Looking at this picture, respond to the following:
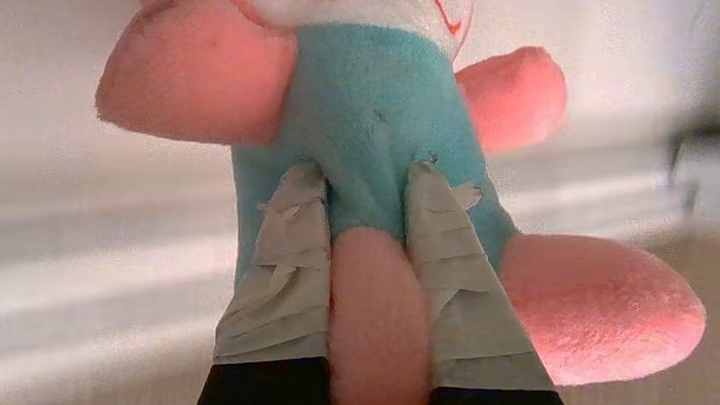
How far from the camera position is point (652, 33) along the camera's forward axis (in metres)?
0.514

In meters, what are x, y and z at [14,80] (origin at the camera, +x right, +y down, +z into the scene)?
(-0.152, -0.054, 0.223)

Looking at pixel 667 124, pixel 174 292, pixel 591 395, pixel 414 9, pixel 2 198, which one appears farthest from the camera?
pixel 591 395

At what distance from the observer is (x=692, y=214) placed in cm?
57.5

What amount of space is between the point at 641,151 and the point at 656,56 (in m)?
0.086

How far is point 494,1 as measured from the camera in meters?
0.392

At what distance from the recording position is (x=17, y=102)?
22.5cm

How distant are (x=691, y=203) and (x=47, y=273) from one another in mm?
576

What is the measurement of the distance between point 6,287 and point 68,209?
0.150ft

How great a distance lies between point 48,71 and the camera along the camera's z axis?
231mm

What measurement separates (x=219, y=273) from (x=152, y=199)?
0.057m

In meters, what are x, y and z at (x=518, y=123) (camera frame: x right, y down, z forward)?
(0.051, -0.026, 0.184)

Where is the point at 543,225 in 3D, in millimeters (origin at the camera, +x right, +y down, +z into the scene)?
(149, 18, 468)

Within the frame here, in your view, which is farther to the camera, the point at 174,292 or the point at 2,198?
the point at 174,292

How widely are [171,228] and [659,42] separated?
0.468 metres

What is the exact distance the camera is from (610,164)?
20.06 inches

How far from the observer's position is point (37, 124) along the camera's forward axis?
231mm

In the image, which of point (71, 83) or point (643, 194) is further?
point (643, 194)

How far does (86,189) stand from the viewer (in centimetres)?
25.3

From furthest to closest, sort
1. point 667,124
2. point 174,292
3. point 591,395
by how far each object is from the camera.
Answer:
point 591,395
point 667,124
point 174,292

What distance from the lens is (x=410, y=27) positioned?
0.506 ft

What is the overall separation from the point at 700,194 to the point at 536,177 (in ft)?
0.713
